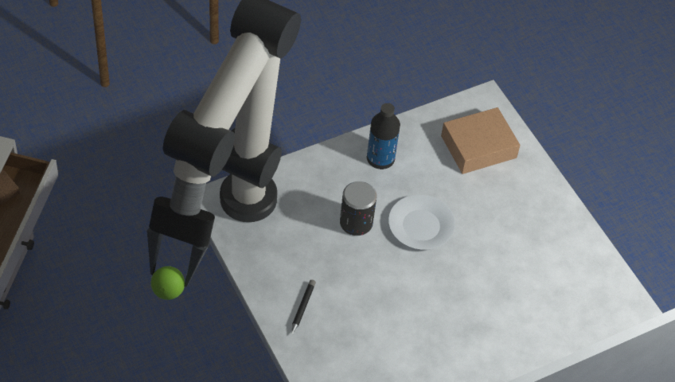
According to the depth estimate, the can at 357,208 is 309 centimeters from the camera.
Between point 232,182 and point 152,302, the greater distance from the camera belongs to point 152,302.
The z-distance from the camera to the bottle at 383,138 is 319 centimeters.
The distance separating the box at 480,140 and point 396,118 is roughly 23 centimeters.
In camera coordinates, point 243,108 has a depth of 295 centimeters.
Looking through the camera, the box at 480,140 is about 329 centimeters away.
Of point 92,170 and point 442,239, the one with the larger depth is point 92,170.
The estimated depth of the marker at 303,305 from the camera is 304 centimeters.
